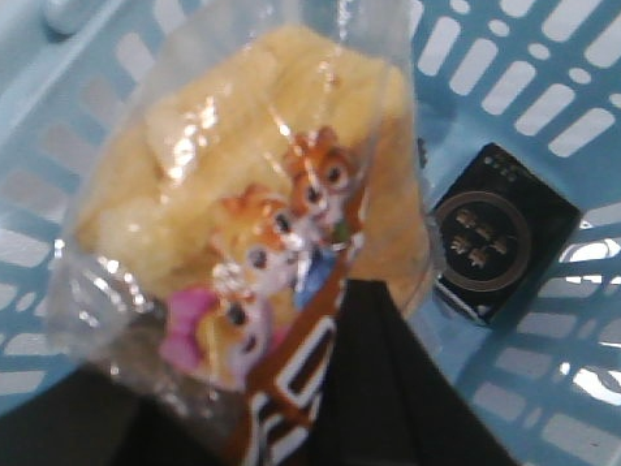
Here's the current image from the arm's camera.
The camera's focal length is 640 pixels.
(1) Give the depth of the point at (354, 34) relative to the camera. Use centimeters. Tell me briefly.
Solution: The range from the camera to the point at (354, 34) is 11.0cm.
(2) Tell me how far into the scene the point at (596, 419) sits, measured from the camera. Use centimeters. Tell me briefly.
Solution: From the viewpoint of this photo, the point at (596, 419) is 19.7cm away.
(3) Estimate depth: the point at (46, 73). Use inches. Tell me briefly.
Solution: In camera coordinates, the point at (46, 73) has a depth of 7.6in.
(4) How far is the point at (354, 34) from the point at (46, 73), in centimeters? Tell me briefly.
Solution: The segment joining the point at (354, 34) and the point at (46, 73) has a length of 12.3cm.
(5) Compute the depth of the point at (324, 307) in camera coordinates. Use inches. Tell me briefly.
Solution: Looking through the camera, the point at (324, 307) is about 3.4in away.
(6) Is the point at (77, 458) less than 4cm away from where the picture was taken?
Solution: no
